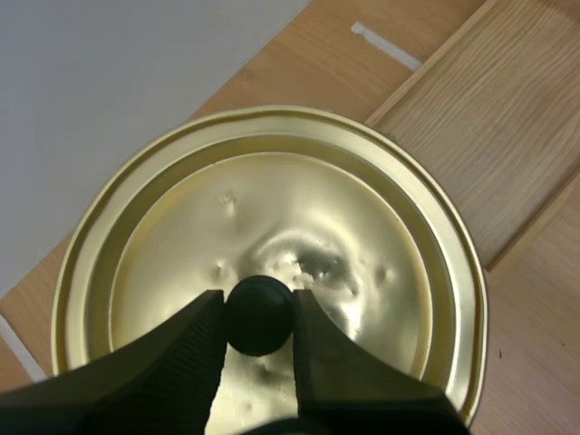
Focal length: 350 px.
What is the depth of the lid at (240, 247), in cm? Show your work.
Real size: about 16.1 cm
Edge pixels: (77, 228), (483, 277)
Apparent size = sqrt((483 - 77)^2 + (277 - 228)^2) = 409 px
Distance = focal length * real size / apparent size = 350 * 16.1 / 409 = 13.8 cm
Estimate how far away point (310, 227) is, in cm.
14.6
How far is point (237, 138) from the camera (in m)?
0.149
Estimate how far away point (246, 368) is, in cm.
13.9
